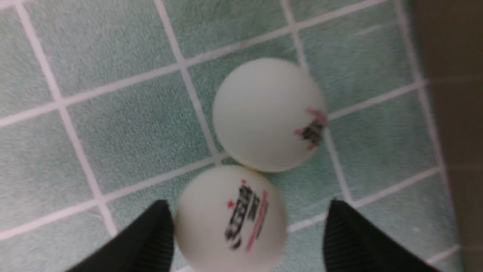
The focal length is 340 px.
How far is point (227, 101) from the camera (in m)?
0.117
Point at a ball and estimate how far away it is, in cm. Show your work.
Position in the image: (230, 220)
Endpoints: (175, 218), (286, 218)
Size in pixels = 286 - 175 = 111 px
True size ≈ 3.8 cm
Depth = focal length × true size / size in pixels = 340 × 3.8 / 111 = 11.6 cm
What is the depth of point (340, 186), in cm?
14.7
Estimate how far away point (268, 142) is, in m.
0.111
